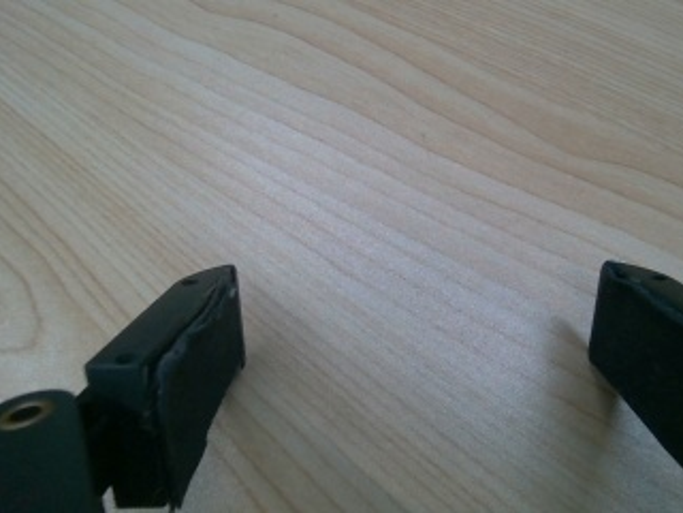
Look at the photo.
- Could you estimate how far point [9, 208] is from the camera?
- Around 13.1 cm.
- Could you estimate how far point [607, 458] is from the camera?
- Around 9.0 cm.
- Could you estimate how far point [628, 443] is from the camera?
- Around 9.1 cm.
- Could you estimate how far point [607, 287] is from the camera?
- Around 8.0 cm.
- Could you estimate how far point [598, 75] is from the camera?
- Around 14.3 cm.
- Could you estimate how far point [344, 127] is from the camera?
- Around 13.8 cm.
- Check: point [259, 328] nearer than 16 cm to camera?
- Yes.
